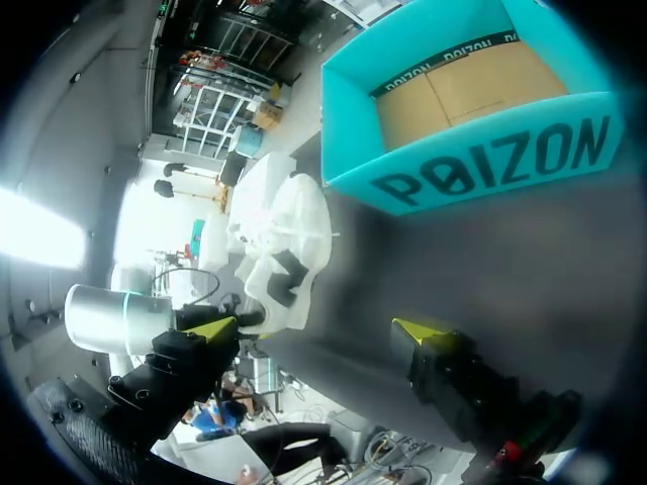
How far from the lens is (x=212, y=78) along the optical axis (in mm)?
2069

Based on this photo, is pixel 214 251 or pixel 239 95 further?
pixel 239 95

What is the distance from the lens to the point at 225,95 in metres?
3.03

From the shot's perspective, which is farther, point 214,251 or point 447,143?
point 214,251

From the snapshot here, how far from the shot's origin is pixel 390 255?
0.34 metres

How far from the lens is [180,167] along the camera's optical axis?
153.79 inches

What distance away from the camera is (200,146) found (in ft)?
13.12

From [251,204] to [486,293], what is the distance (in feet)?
2.47

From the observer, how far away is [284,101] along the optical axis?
277.0 centimetres

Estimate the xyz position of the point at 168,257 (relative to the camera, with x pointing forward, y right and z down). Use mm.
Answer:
(1519, -1278, 105)

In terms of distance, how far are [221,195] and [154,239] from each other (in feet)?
6.20

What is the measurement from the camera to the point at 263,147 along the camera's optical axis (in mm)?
3288

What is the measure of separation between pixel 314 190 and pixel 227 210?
177.78 inches

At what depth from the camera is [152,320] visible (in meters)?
0.22

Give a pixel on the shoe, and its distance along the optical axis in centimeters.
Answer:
(284, 243), 30.6 centimeters

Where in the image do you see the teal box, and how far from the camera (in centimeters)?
(475, 131), 11.5 centimeters

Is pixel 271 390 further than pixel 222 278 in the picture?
Yes

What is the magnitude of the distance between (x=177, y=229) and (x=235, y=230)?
13.603 feet

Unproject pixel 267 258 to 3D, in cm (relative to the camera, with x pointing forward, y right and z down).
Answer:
(30.8, -7.3, 1.9)
